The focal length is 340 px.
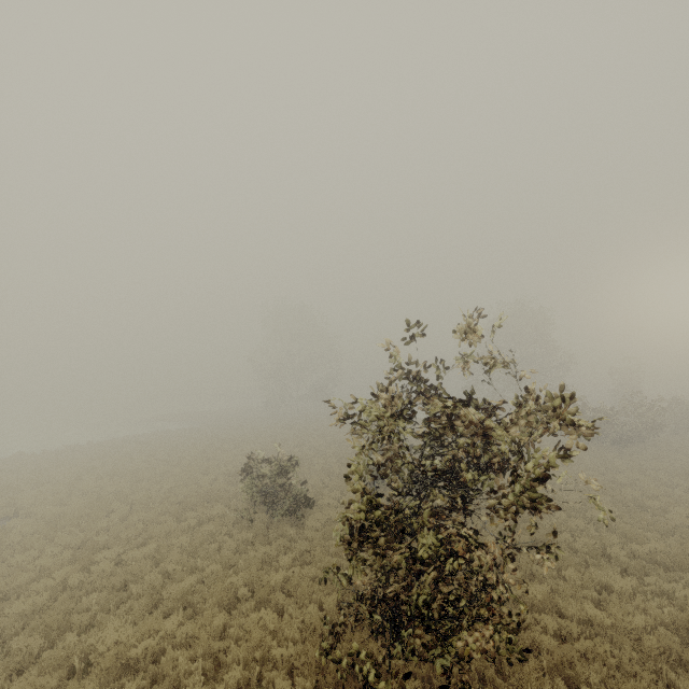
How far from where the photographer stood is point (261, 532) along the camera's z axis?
12852mm

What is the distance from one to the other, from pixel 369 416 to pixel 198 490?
1665cm

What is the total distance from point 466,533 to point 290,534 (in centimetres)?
925

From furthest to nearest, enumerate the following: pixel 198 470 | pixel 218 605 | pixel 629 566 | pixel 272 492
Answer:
pixel 198 470 > pixel 272 492 > pixel 629 566 > pixel 218 605

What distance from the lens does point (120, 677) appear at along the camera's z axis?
7.08m

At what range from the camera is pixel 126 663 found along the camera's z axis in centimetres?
725

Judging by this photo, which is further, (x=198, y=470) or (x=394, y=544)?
(x=198, y=470)

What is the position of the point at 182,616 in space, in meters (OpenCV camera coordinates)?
(-4.18, 7.01, 8.88)

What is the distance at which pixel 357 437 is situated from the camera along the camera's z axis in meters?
5.71

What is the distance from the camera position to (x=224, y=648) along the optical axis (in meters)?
7.81

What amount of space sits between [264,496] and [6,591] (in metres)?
7.69

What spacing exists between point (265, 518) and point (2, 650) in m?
7.48

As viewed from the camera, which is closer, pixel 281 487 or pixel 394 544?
pixel 394 544

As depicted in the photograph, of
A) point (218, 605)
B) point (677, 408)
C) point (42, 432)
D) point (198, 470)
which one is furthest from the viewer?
point (42, 432)

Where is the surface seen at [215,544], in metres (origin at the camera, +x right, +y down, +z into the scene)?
(-4.49, 6.97, 12.03)

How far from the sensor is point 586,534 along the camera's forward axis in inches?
476

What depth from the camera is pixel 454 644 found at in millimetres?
5086

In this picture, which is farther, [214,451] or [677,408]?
[677,408]
